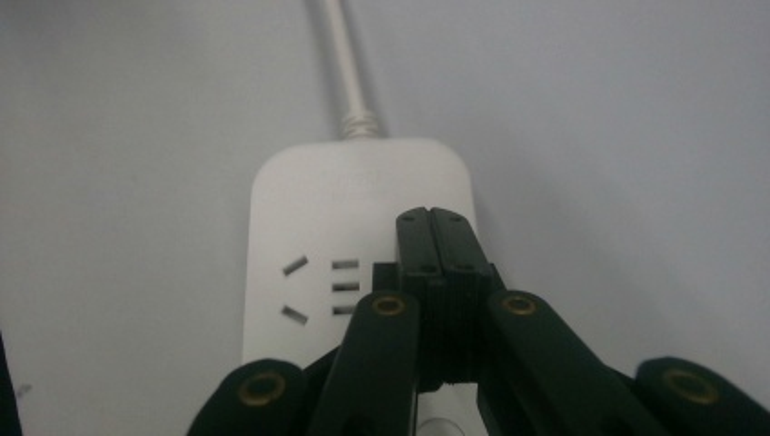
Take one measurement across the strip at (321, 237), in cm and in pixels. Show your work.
Physical span: about 7.5 cm
Endpoints: (245, 299), (439, 143)
Span in pixels = sqrt((439 - 245)^2 + (299 - 143)^2) = 249 px
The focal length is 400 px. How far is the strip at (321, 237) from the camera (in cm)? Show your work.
Distance = focal length * physical span / span in pixels = 400 * 7.5 / 249 = 12.0 cm
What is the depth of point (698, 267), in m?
0.145
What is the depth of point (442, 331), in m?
0.074
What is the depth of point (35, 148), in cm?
16.1
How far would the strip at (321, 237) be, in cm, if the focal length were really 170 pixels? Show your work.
Distance = focal length * physical span / span in pixels = 170 * 7.5 / 249 = 5.1 cm
